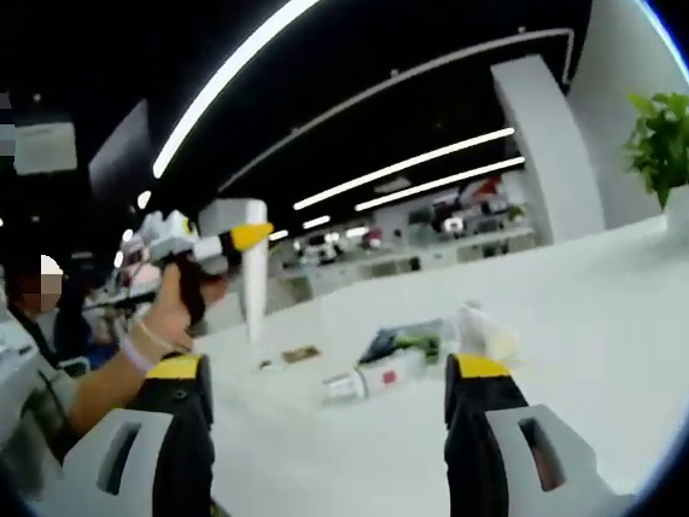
Prompt: depth of pixel 192,367
a) 18 millimeters b) 39 millimeters c) 186 millimeters d) 85 millimeters
Response: d

Prompt: Measure the straight-line distance from pixel 192,367 to pixel 173,224.
a) 279 millimeters b) 459 millimeters
Response: a

Prompt: If I'm looking through this camera, how far away is pixel 391,427?
a) 113 millimeters b) 202 millimeters
Response: b

Prompt: How far into the scene is pixel 374,346, counting from the camera?
a) 197 millimeters b) 423 millimeters
Response: b

Prompt: Compute the depth of pixel 173,224 in camera coordinates.
a) 595 millimeters b) 288 millimeters
Response: b

Prompt: Give me the range from the camera to pixel 179,292.
a) 137 millimeters b) 275 millimeters
Response: b

Prompt: how far apart pixel 179,292 and pixel 221,400
a) 1623 millimeters b) 162 millimeters c) 753 millimeters d) 349 millimeters
Response: b

